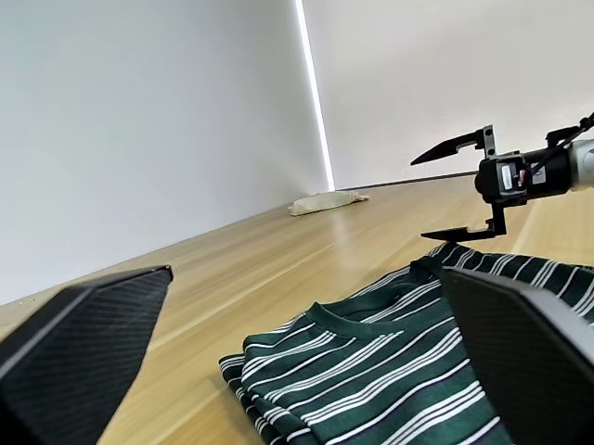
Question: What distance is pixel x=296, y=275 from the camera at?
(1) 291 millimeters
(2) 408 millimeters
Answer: 2

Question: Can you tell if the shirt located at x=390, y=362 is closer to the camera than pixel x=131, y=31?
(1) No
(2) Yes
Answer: 2

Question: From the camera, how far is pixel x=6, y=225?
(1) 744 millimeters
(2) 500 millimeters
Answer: 2

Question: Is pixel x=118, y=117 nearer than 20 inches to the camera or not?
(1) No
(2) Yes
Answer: 1

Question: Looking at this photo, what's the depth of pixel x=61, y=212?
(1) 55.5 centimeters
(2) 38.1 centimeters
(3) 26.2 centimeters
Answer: 1

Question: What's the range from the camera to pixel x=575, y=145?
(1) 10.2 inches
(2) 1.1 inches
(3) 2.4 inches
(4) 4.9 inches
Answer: 1

